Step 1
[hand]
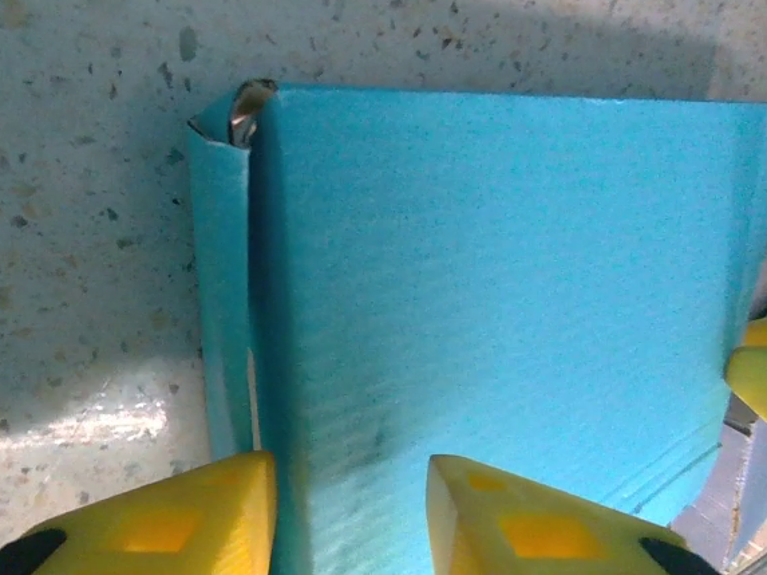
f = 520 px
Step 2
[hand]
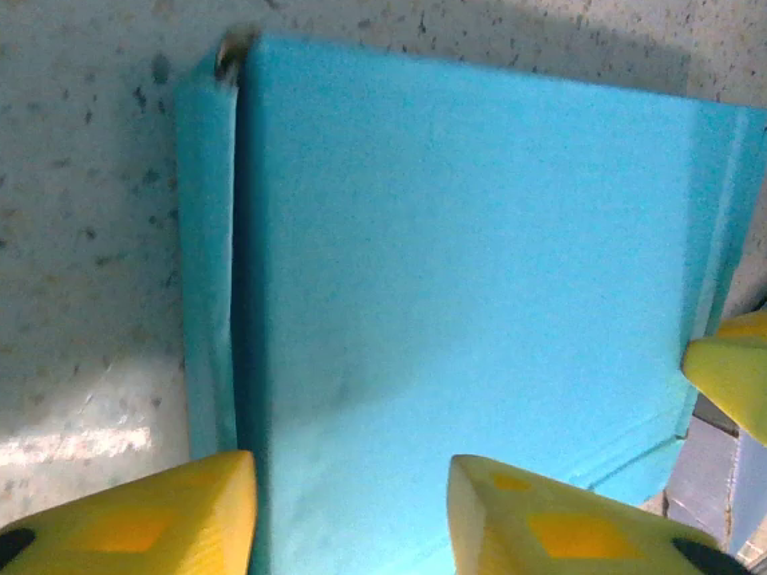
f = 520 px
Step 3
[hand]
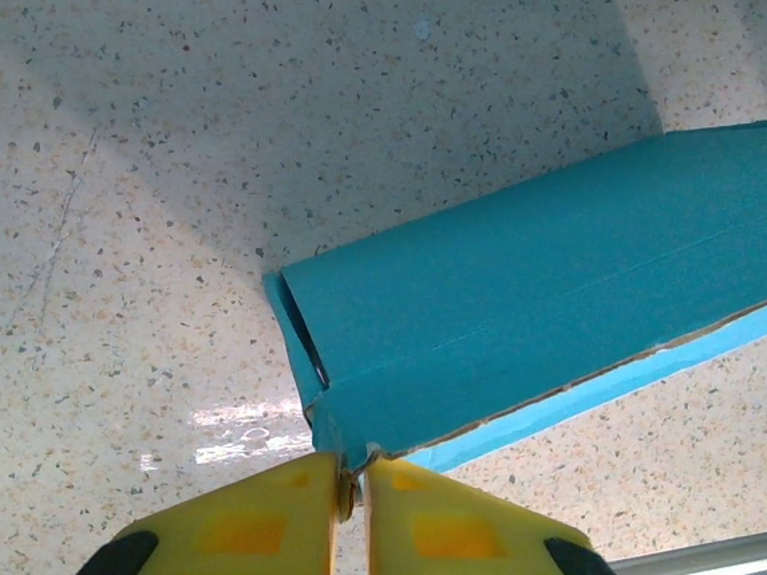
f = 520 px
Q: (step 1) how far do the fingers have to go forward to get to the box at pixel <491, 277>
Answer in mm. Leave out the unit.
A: 25
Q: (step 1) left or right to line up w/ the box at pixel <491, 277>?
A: right
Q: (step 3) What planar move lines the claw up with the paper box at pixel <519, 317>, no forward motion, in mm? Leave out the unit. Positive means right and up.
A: [39, 11]
